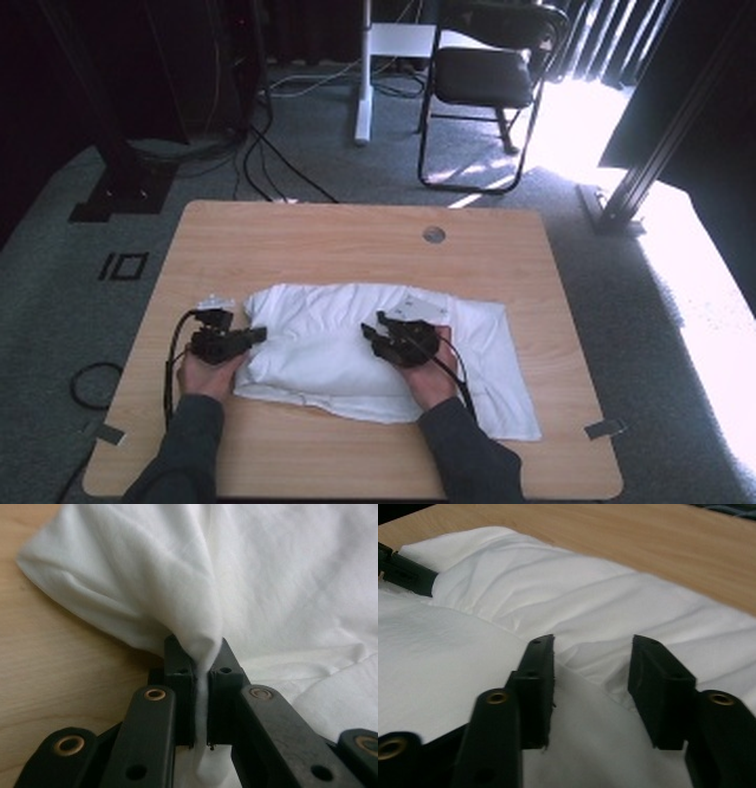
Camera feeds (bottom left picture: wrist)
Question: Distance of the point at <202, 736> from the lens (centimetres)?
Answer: 8.6

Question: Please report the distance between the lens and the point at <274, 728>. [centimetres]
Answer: 6.3

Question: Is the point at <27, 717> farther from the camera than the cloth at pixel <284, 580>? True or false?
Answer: false

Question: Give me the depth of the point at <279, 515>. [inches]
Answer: 7.7

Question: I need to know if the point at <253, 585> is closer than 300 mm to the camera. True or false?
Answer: true

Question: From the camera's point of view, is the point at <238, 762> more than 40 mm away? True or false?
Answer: true

